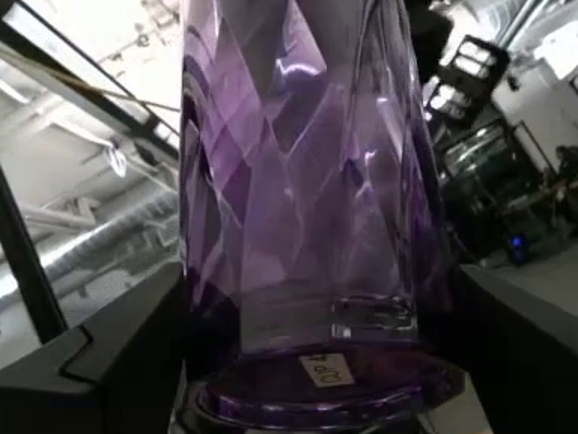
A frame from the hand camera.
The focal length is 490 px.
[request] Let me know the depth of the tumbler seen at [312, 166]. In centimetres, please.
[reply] About 9.2 cm
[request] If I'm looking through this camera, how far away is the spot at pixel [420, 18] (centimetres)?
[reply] About 29.4 cm
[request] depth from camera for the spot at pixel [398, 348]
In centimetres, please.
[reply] About 8.7 cm
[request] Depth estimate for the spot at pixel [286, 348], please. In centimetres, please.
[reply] About 8.6 cm
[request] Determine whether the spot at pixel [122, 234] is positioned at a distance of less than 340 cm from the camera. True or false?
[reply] False
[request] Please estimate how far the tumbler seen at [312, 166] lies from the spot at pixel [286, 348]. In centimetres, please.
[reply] About 3.4 cm
